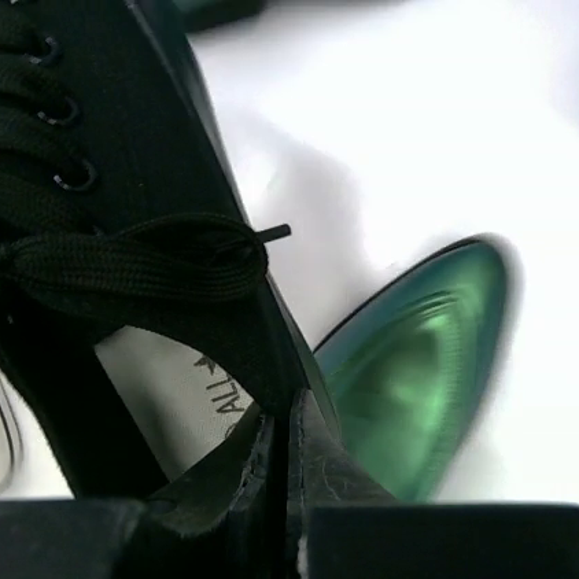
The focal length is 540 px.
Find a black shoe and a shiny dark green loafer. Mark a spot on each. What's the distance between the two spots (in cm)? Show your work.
Black shoe: pixel (26, 170), depth: about 13.5 cm
Shiny dark green loafer: pixel (408, 360), depth: about 26.1 cm
Difference in the image plane: about 13.1 cm
Depth difference = 26.1 - 13.5 = 12.6 cm
Distance = sqrt(difference in the image plane^2 + depth difference^2) = sqrt(13.1^2 + 12.6^2) = 18.2 cm
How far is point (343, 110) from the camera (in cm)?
32.1
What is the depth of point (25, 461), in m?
0.376
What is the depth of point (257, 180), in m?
0.334
